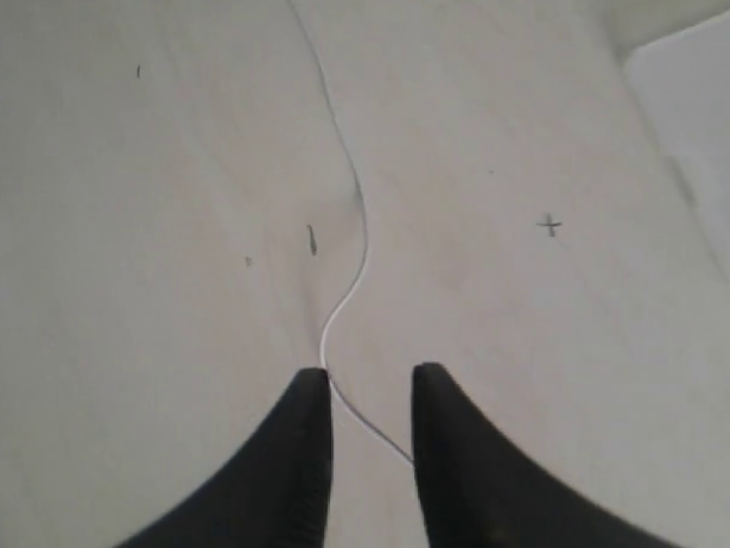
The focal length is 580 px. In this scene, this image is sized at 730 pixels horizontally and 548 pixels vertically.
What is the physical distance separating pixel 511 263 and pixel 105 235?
0.19m

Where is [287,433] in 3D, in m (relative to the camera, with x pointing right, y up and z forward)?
(-0.012, -0.024, 0.091)

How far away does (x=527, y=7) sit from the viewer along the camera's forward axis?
10.26 inches

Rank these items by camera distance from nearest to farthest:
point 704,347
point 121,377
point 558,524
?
point 558,524, point 704,347, point 121,377

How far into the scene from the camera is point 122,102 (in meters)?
0.28

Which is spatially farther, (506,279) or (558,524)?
(506,279)

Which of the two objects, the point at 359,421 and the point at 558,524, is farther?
the point at 359,421

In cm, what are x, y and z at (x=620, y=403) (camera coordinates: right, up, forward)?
(11.0, -5.6, 25.8)

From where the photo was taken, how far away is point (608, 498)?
0.26 m

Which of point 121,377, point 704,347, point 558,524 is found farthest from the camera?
point 121,377

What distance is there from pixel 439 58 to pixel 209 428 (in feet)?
0.67

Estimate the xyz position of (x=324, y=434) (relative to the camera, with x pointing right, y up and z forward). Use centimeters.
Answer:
(-0.8, -3.0, 11.3)

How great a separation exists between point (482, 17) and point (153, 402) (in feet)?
0.78

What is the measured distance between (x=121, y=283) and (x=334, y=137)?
125 millimetres

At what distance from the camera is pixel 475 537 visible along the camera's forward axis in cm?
7.2

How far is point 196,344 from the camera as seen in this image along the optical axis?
0.28 m

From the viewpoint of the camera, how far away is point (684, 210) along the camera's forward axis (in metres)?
0.25

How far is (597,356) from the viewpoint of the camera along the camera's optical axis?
0.849ft

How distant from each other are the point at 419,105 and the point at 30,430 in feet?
0.81

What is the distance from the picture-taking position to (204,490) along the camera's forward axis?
7.8cm

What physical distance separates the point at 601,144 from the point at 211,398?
213mm

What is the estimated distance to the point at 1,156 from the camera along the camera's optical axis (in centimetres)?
29.2

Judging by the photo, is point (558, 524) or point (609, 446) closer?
point (558, 524)
